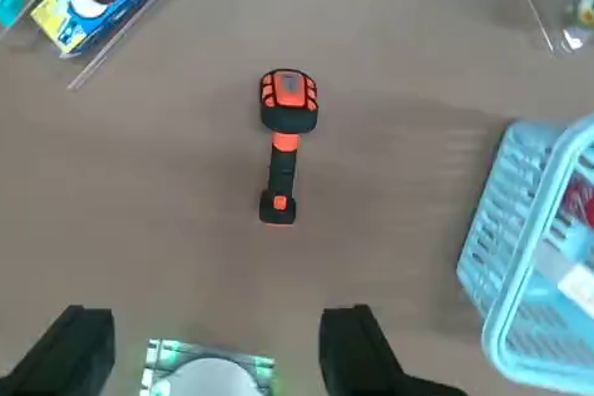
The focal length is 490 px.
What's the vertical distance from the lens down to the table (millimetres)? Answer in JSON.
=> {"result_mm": 656}
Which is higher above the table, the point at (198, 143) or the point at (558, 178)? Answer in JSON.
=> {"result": "point at (558, 178)"}
